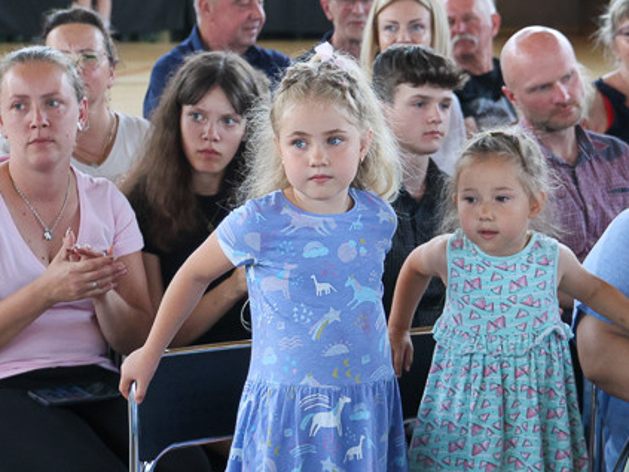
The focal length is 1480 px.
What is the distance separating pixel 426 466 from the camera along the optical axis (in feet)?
8.59

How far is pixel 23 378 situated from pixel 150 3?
11.9 metres

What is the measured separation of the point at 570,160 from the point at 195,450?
51.8 inches

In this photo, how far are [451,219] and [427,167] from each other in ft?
1.94

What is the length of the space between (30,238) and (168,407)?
72cm

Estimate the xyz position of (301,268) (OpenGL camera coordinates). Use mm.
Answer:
(-22, -55, -2525)

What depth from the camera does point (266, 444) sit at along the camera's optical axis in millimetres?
2468

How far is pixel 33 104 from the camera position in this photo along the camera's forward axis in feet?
10.5

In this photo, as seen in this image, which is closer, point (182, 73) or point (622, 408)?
point (622, 408)

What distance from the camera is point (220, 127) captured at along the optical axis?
10.9 feet

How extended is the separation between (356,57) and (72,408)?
247cm

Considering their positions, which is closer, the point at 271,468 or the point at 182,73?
the point at 271,468

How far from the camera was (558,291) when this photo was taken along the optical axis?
273 cm

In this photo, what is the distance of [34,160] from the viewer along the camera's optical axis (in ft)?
10.4

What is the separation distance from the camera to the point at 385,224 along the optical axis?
263cm

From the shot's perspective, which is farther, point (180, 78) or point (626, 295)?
point (180, 78)

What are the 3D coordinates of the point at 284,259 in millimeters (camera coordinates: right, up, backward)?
(-49, -40, -2530)

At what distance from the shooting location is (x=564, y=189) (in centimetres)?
373

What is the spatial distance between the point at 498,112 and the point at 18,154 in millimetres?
1807

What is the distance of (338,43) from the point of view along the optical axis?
214 inches

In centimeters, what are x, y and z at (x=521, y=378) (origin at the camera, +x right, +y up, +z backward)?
(36, -25, -260)
